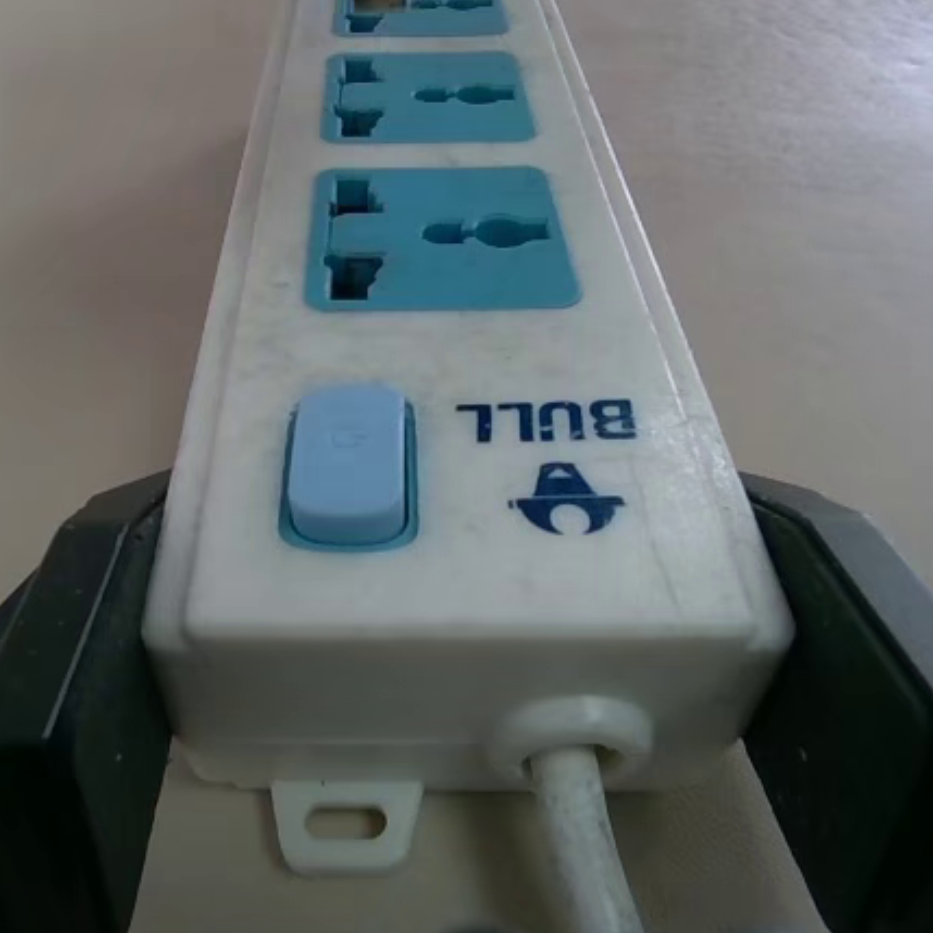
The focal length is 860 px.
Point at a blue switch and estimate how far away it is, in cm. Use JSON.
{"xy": [346, 464], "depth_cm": 8.2}
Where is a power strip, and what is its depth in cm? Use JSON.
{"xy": [464, 549], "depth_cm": 7.8}
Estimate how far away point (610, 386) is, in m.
0.092
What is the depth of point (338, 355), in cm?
9.7
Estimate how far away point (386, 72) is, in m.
0.148
